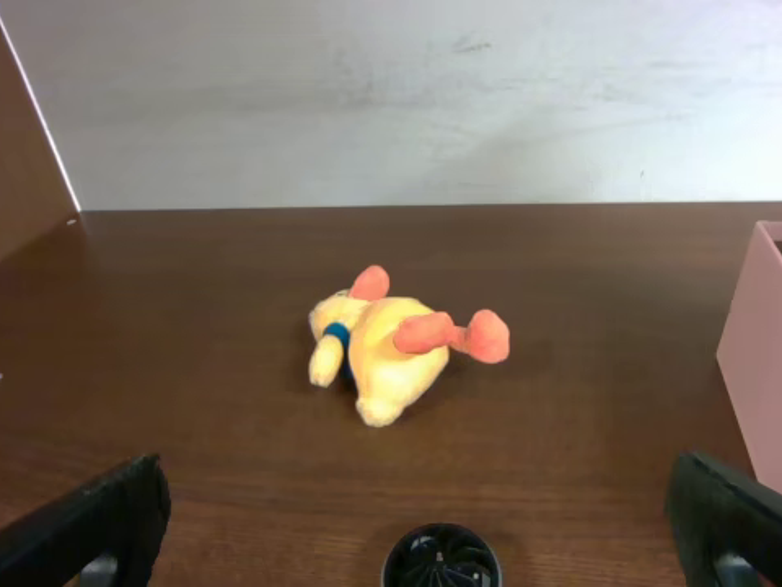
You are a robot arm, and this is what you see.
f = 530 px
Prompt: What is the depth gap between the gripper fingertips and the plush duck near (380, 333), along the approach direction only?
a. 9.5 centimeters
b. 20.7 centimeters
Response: b

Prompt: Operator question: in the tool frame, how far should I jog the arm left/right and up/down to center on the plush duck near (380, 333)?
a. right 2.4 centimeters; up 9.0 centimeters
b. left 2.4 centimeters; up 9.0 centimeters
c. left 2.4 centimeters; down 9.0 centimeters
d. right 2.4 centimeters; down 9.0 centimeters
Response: c

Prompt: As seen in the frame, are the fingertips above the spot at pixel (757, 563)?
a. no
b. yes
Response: b

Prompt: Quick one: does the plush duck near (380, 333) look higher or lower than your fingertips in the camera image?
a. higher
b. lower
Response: a

